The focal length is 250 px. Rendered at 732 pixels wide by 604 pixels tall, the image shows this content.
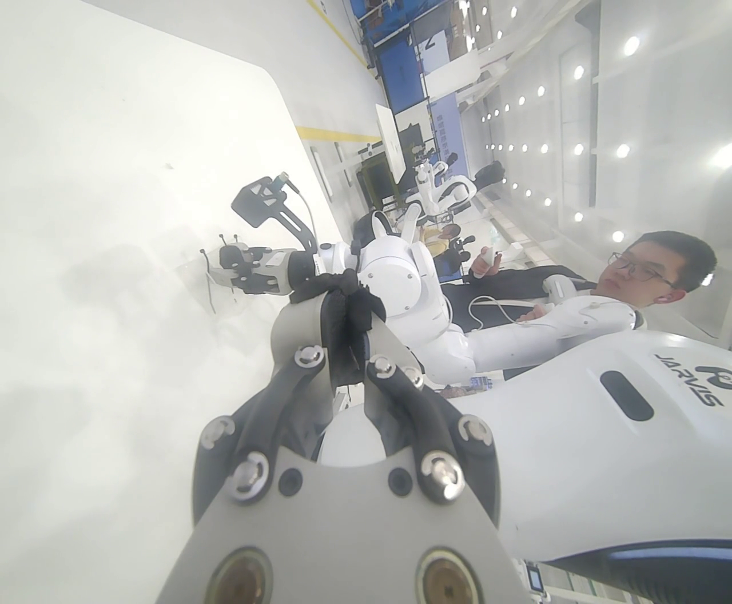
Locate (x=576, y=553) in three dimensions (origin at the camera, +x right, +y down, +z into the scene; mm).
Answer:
(248, 280, 281)

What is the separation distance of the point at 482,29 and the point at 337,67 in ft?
12.526

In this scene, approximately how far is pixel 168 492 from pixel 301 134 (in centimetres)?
250.8

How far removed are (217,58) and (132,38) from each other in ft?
0.612

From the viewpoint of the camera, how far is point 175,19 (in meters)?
1.264

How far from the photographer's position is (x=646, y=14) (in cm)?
319.8

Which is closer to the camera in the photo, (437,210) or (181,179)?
(181,179)

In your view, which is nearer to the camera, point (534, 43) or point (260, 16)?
point (260, 16)

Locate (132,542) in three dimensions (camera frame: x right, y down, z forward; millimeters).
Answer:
(-211, 232, 244)

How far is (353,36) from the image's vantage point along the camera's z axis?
4.400m

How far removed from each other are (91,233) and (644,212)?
5.694 metres

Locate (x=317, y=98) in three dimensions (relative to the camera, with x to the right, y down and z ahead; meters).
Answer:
(-0.361, -2.080, 2.635)

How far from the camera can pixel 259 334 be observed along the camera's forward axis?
0.447 metres

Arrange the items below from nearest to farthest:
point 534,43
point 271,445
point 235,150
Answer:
point 271,445
point 235,150
point 534,43

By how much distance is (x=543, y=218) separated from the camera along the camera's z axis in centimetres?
523.1

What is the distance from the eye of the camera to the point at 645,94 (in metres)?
3.381

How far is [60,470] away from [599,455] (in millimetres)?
520

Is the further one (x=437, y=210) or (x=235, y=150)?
(x=437, y=210)

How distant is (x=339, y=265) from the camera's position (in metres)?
0.310

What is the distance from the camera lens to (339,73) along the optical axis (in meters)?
3.504

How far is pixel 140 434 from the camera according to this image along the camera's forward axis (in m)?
0.268

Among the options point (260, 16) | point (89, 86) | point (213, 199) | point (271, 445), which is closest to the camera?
point (271, 445)

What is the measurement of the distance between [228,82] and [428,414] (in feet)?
2.282
